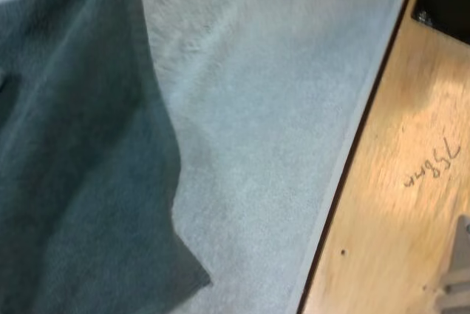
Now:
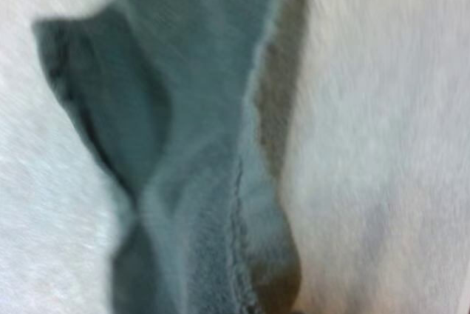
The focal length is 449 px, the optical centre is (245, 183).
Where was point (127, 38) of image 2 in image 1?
out of view
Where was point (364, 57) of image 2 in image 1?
[263, 48]
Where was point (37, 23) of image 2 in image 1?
out of view
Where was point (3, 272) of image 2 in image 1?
out of view
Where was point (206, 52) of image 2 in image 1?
out of view
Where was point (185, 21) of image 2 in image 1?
out of view
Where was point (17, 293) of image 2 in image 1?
out of view
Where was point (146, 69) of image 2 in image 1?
out of view
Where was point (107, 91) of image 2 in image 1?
out of view
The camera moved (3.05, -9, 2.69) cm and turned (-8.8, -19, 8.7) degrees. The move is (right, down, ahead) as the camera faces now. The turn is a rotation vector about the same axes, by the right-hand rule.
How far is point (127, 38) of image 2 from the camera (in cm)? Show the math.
Match in image 1: out of view, so can't triangulate
Depth ≈ 22.8 cm
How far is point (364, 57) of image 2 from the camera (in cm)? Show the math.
Match in image 1: (263, 48)
Lens distortion: small
Without the rotation = (263, 48) rotated by (8.8, 19, -8.7) degrees = (396, -58)
Disparity in y = -58 - 57 = -115 px
Pixels from centre = -58 - 183 = -241 px
Depth = (focal length * move down - pixels from centre * move ahead) / disparity = (449 * (-9) - (-241) * 2.69) / (-115) = (-4041 - (-648.29)) / (-115) = -3392.71 / (-115) = 29.5 cm
